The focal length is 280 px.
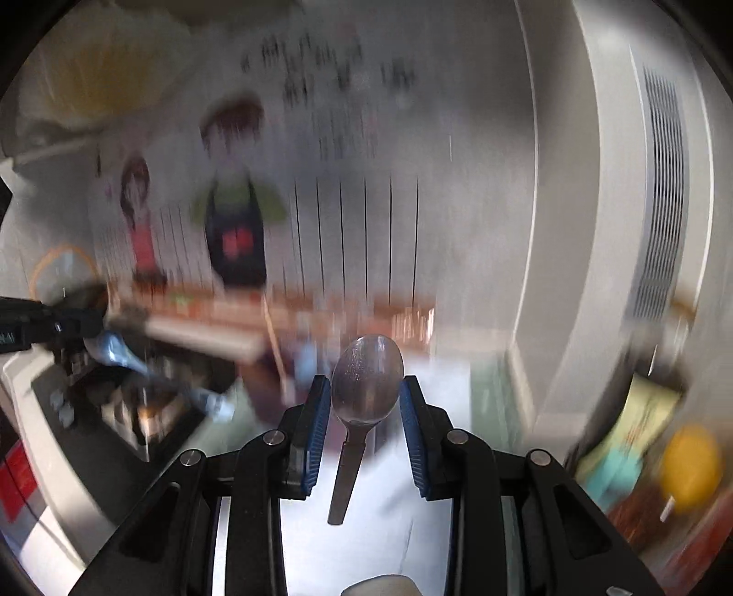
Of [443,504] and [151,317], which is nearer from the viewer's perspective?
[443,504]

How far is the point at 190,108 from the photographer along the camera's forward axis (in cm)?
39.9

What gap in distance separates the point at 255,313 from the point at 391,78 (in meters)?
0.523

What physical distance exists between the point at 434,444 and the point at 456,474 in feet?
0.041

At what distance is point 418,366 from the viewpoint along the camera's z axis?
490 mm

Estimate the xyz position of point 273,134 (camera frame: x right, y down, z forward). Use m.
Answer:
(-0.159, -0.308, 0.401)

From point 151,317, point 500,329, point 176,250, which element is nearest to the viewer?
point 500,329

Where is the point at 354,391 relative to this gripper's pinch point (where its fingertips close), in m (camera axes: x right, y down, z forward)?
(-0.006, -0.002, -0.009)

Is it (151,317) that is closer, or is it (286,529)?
(286,529)

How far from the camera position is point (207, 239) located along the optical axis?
535 mm

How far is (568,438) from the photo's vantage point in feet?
0.893

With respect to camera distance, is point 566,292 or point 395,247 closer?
point 566,292

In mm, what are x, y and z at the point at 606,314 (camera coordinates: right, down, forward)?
(245, 3, 209)

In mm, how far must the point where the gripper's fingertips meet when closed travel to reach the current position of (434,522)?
234

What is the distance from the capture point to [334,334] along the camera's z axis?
544mm

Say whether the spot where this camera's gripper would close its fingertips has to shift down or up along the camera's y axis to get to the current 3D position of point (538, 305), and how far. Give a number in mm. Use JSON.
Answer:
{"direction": "up", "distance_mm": 46}

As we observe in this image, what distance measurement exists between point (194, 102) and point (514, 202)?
655 millimetres

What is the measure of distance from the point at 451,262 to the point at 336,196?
0.213 m

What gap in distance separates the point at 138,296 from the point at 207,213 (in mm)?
485

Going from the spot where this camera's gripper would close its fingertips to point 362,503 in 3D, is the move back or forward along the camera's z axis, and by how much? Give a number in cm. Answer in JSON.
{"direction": "forward", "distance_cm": 14.0}

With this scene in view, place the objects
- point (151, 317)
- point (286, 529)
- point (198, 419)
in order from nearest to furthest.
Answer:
1. point (286, 529)
2. point (198, 419)
3. point (151, 317)

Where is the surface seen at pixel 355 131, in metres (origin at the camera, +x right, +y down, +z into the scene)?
(-0.015, -0.278, 0.372)

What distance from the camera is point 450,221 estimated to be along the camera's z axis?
40.2 cm

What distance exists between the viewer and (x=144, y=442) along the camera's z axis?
0.287 m

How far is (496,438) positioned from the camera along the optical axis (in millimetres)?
332

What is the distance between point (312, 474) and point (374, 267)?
41.6 cm

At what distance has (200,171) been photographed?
1.524 feet
